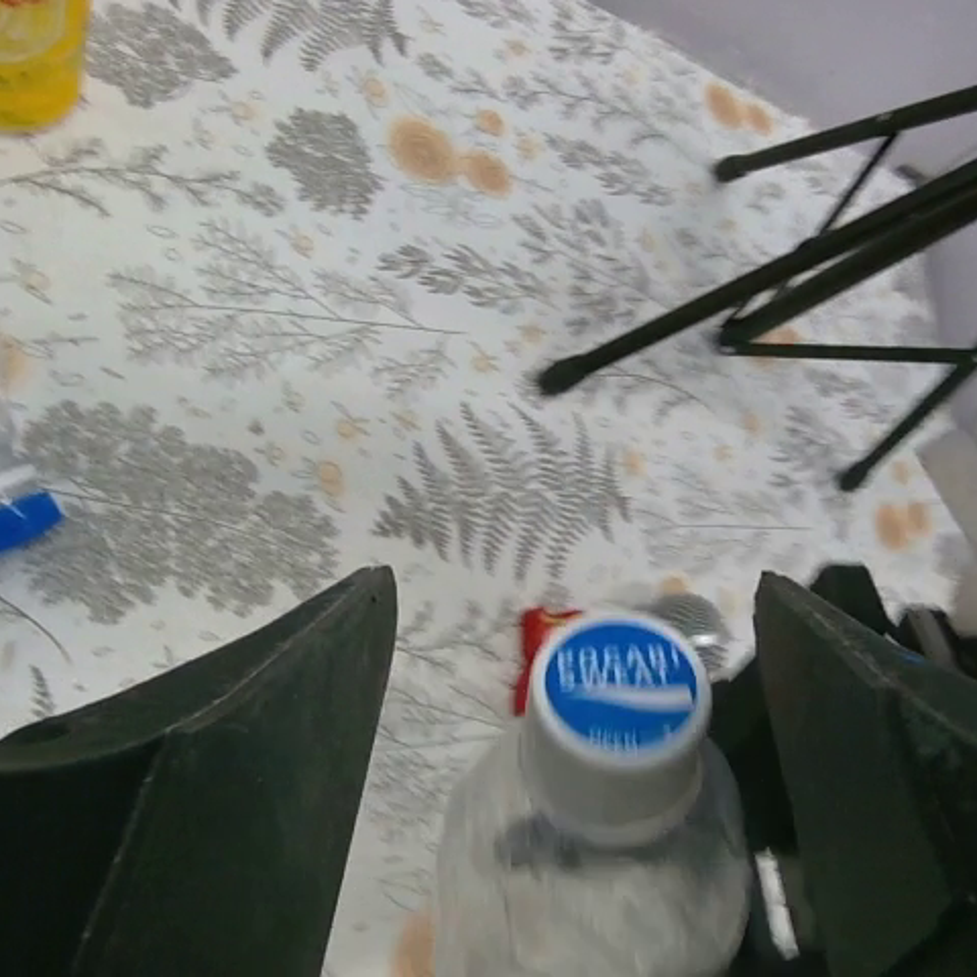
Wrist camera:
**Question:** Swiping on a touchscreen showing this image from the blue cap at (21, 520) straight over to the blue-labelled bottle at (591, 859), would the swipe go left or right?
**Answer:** right

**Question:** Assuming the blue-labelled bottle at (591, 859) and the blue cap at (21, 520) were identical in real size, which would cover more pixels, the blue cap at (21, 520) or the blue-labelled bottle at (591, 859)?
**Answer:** the blue-labelled bottle

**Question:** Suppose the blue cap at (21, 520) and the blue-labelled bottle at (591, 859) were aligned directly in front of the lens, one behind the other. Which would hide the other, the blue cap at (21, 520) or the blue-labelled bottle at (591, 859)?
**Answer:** the blue-labelled bottle

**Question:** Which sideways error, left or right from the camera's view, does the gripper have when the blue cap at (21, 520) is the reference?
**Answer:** right

